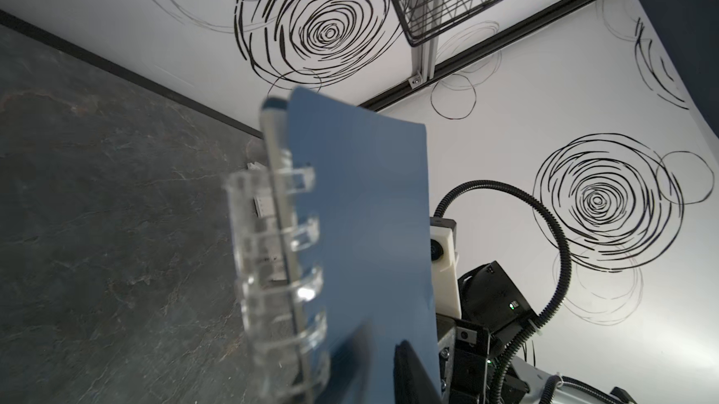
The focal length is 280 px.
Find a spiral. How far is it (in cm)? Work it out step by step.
Position in the image: (609, 186)
Edge pixels: (594, 269), (638, 141)
Span in the image = sqrt((638 - 594)^2 + (269 - 141)^2) = 135 px
Physical span: about 31.2 cm
Depth = focal length * physical span / span in the image = 280 * 31.2 / 135 = 64.7 cm
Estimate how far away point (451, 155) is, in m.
0.751
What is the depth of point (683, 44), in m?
0.634
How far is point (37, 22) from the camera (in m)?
0.274
